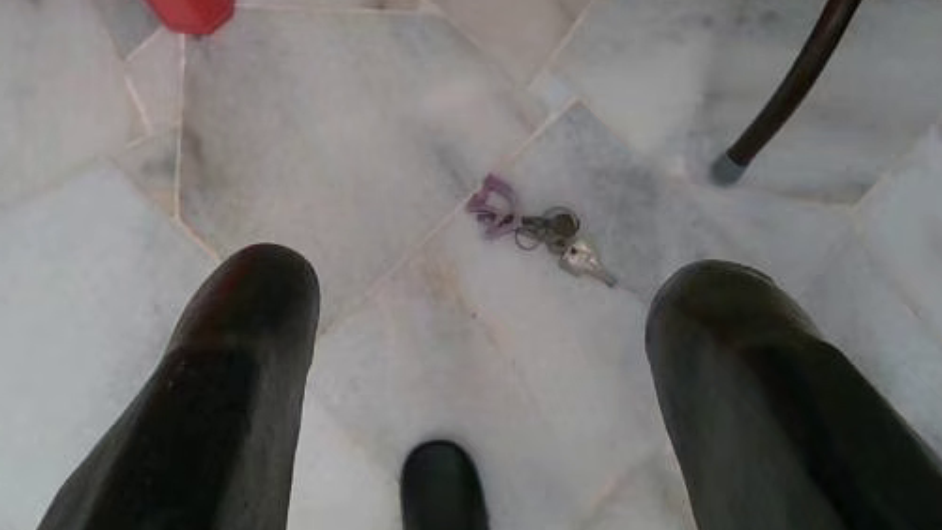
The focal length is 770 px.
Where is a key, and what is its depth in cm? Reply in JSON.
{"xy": [578, 260], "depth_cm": 69.2}
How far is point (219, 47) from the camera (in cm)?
72.8
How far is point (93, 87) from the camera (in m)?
0.722
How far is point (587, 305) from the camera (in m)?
0.686
